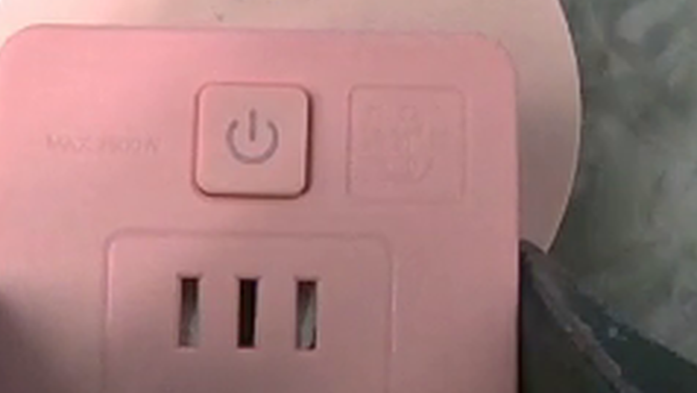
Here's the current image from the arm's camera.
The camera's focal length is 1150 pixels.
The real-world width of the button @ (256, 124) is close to 0.012 m.
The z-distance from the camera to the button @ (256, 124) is 0.124 m.
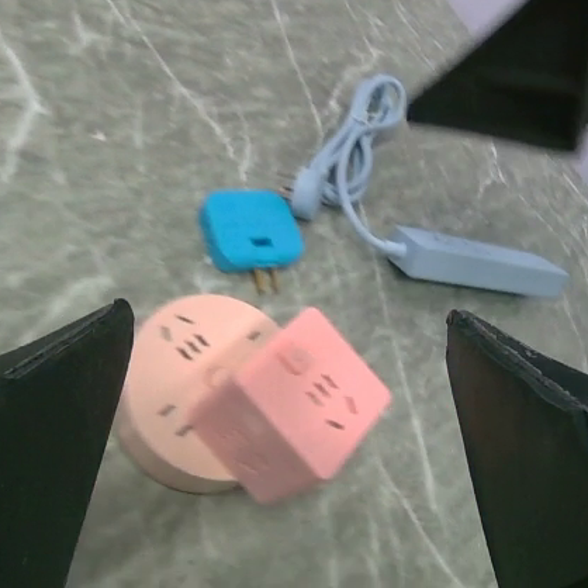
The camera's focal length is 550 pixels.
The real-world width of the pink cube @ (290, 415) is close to 0.081 m.
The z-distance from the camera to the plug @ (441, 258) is 0.414 m.
